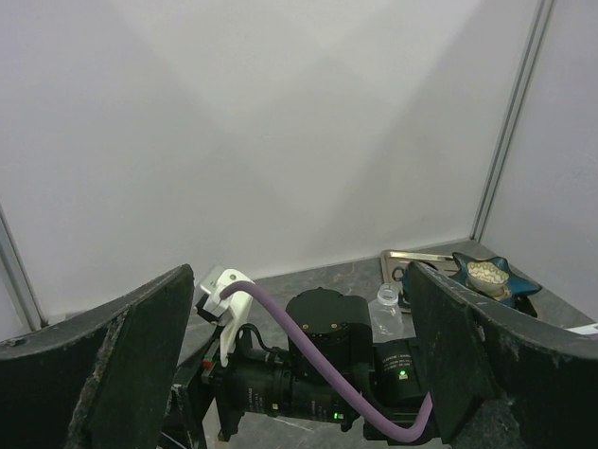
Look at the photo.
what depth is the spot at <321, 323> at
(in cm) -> 28.5 centimeters
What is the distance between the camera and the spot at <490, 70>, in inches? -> 36.0 inches
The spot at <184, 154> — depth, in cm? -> 75.2 centimeters
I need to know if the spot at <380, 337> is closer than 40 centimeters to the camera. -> no
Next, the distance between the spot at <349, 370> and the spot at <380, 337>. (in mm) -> 294 millimeters
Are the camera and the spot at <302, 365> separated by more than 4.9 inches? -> yes
